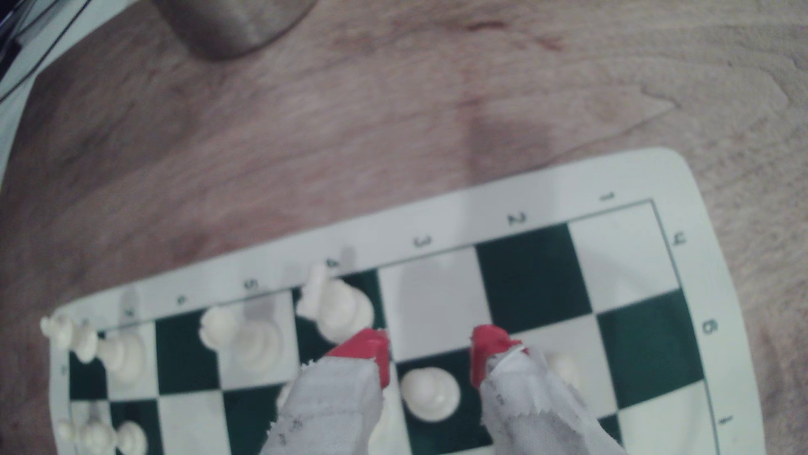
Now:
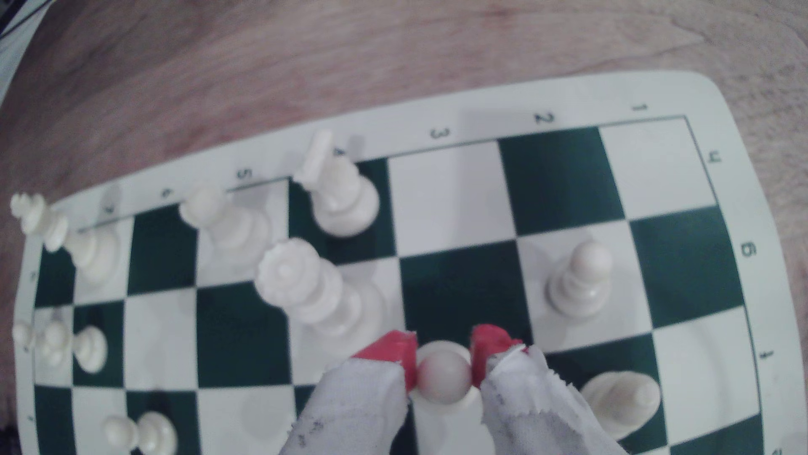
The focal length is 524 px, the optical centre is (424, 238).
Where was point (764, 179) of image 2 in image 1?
[729, 252]
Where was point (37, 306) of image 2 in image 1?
[72, 399]
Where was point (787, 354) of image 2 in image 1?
[746, 417]
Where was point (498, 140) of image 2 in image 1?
[475, 246]
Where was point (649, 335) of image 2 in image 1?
[614, 416]
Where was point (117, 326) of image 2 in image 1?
[153, 423]
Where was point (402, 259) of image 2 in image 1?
[398, 364]
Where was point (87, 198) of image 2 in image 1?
[106, 299]
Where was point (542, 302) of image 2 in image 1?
hidden
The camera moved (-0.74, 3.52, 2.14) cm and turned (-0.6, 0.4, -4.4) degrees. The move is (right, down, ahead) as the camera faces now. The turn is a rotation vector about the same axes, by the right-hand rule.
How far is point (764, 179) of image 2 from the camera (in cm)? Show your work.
Match in image 1: (729, 252)
Lens distortion: too large to triangulate
Estimated depth ≈ 15.3 cm
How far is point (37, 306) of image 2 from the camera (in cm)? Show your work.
Match in image 1: (72, 399)
Lens distortion: too large to triangulate
Estimated depth ≈ 17.7 cm
